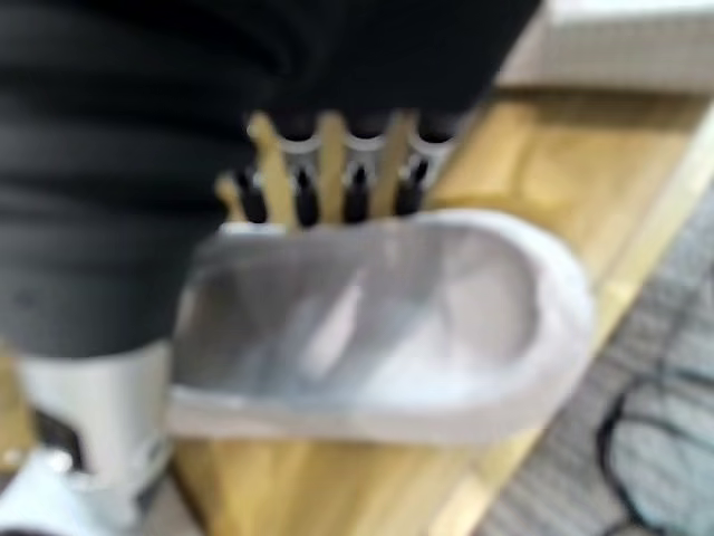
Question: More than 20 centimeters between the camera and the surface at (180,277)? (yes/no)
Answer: No

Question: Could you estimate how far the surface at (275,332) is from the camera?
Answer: Approx. 14.4 centimeters

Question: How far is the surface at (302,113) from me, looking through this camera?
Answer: Approx. 8.1 centimeters

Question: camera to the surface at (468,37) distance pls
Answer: Approx. 7.2 centimeters

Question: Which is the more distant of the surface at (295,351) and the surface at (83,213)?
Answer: The surface at (295,351)

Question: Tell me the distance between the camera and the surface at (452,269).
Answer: Approx. 13.3 centimeters

